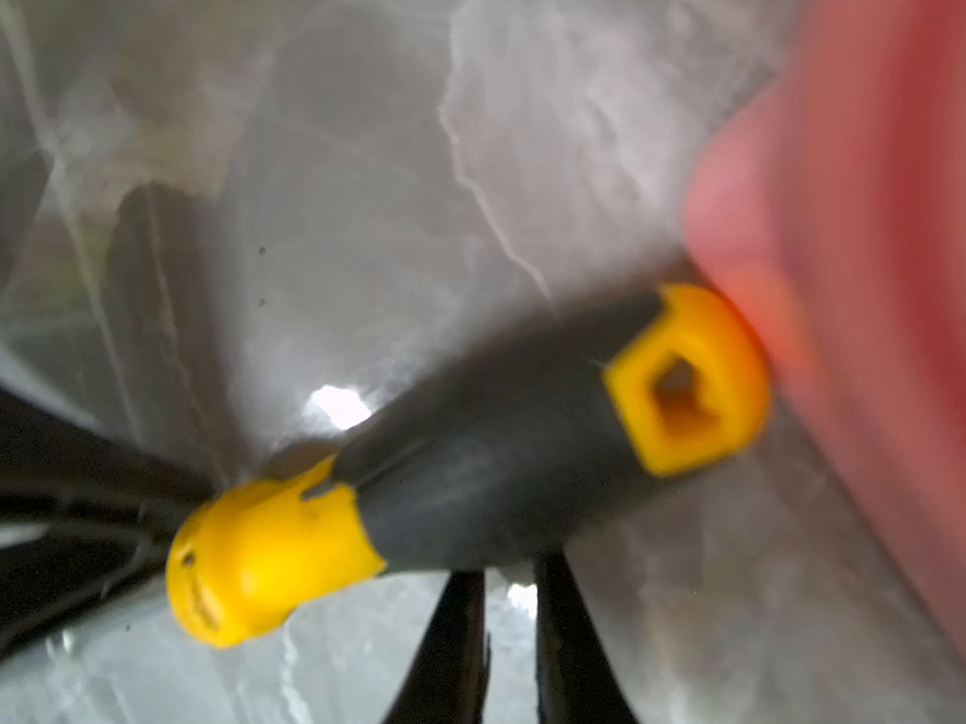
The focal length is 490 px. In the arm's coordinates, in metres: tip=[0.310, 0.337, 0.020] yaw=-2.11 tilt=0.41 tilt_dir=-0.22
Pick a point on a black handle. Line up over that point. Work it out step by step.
Black handle: pixel (488, 456)
Where the gripper would land: (504, 544)
Offset right in the picture ≈ 0.001 m
Offset up in the picture ≈ 0.029 m
Picture right, in the arm's axes = (cos(yaw), sin(yaw)) = (cos(-2.11), sin(-2.11)) = (-0.513, -0.858)
Picture up, in the arm's axes = (-sin(yaw), cos(yaw)) = (0.858, -0.513)
Move = offset right * picture right + offset up * picture up = 0.001 * (-0.513, -0.858) + 0.029 * (0.858, -0.513) = (0.024, -0.016) m
Target = tip + move = (0.310, 0.337) + (0.024, -0.016) = (0.334, 0.321) m
Distance to move = sqrt(0.024^2 + (-0.016)^2) = 0.029 m
Lined up before the move (within 0.02 m)? 0.029 >= 0.02, so no
